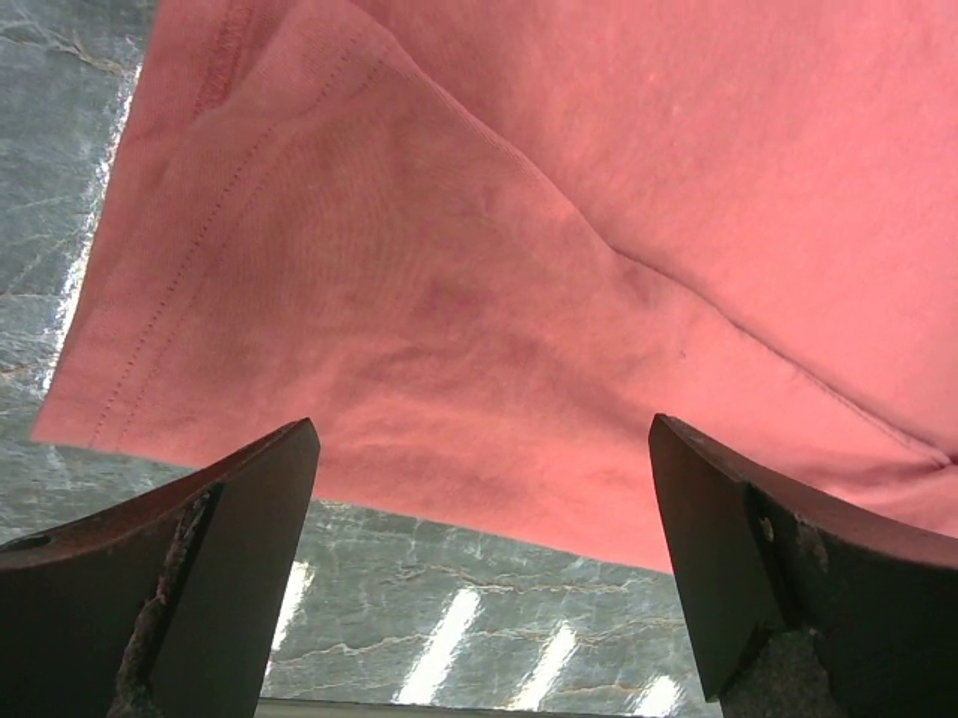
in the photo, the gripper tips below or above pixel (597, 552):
above
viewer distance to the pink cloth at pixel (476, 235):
7 in
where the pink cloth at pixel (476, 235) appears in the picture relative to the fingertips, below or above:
above
